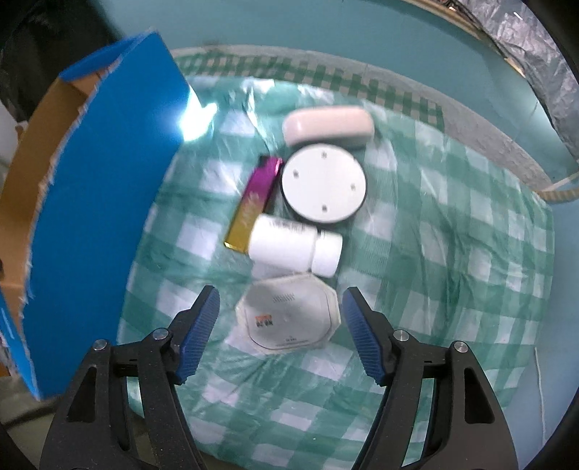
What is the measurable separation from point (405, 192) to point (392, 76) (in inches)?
25.41

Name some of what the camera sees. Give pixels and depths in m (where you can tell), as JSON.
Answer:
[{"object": "white oval case", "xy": [328, 127], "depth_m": 0.147}, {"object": "flat clear eight-sided packet", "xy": [290, 315]}, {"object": "white pill bottle", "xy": [295, 250], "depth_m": 0.137}, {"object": "white round disc", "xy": [324, 184], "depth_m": 0.144}]

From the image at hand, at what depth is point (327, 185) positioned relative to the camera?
0.143 metres

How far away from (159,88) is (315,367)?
0.823 ft

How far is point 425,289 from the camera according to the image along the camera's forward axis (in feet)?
0.488

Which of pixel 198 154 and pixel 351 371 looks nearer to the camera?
pixel 351 371

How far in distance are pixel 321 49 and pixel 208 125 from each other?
634 mm

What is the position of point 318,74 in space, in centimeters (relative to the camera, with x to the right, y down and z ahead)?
(12.5, -51.3, 57.7)

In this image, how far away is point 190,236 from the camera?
175 mm

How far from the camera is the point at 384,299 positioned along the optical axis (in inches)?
5.96

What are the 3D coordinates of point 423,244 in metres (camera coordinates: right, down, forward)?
(0.117, 0.008, 0.155)

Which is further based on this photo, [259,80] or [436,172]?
[259,80]

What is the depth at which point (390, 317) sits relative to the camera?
14.8 cm

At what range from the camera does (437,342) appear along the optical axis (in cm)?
13.8

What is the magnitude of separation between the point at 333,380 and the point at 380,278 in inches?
3.49

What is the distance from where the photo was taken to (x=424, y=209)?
0.526 ft

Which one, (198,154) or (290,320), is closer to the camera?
(290,320)

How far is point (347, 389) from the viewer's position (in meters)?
0.140
